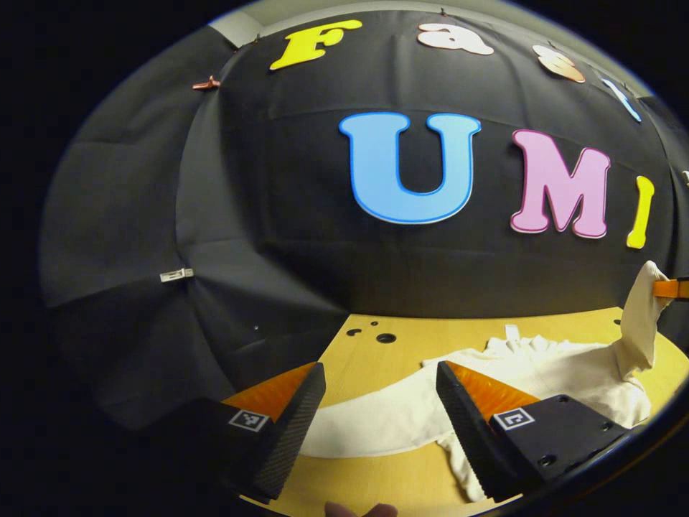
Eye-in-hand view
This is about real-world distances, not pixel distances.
[INFO] the point at 377,384–the point at 270,367 distance: 37.7cm
[INFO] the point at 501,230 range from camera: 46.5cm
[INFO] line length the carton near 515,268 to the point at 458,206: can't see any carton
[INFO] pixel of the white garment: 537,367
[INFO] sensor-to-table near 364,359 distance: 48.3cm
